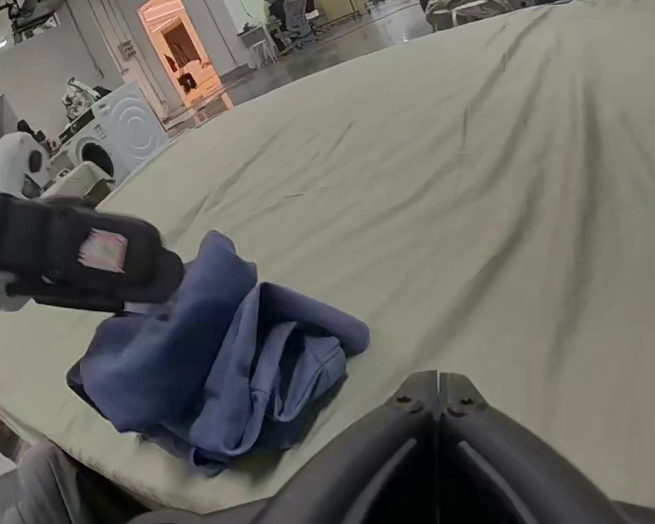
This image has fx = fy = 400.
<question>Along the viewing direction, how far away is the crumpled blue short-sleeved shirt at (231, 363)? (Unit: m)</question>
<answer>Roughly 0.227 meters.</answer>
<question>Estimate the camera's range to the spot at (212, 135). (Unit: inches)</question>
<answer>42.7 inches.</answer>
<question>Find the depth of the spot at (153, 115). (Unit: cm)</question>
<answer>Somewhere near 295.1 centimeters.</answer>
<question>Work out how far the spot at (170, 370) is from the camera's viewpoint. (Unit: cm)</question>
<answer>It's about 22.2 centimeters away.</answer>
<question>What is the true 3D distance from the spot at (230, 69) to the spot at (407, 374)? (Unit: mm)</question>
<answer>About 7932 millimeters apart.</answer>
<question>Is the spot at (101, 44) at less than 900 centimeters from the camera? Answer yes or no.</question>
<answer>Yes.</answer>
